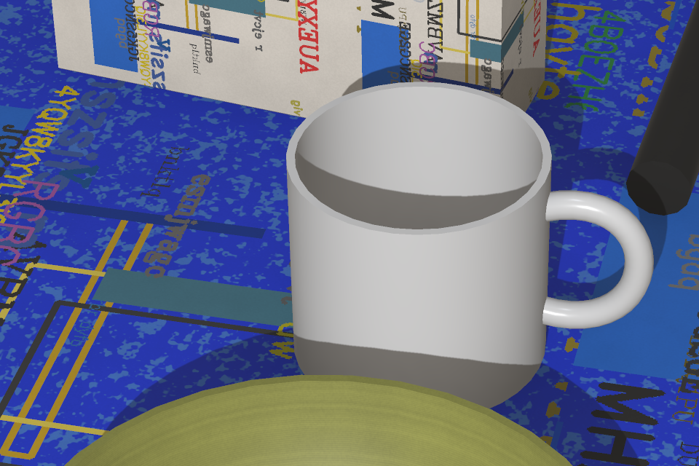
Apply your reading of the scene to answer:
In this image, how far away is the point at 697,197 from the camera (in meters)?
1.03

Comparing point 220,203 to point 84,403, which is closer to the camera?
point 84,403

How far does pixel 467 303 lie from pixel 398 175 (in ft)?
0.29

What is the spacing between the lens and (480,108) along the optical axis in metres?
0.95

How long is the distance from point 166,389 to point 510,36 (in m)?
0.20

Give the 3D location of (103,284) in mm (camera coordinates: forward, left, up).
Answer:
(993, 91, -19)

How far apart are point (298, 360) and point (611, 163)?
171mm

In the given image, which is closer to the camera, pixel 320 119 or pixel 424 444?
pixel 424 444

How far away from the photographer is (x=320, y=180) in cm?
95.1

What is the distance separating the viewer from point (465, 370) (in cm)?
91.6

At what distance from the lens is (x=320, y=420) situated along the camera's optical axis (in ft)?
2.81

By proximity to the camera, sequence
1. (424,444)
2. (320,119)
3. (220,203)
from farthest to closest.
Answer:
(220,203), (320,119), (424,444)

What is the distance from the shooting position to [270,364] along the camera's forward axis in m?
0.95

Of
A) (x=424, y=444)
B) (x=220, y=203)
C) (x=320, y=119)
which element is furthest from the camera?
(x=220, y=203)

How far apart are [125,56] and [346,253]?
23.3 centimetres

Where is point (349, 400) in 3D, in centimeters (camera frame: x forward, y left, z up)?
(85.5, 0.0, -5.3)

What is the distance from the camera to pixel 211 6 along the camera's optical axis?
3.483 feet

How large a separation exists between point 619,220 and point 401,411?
112 millimetres

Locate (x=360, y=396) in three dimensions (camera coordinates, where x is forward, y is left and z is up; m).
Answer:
(0.853, -0.004, -0.052)

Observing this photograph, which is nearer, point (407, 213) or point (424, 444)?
point (424, 444)

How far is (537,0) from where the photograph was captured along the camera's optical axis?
1059mm

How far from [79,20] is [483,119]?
0.22 meters

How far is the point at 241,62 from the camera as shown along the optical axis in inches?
42.22
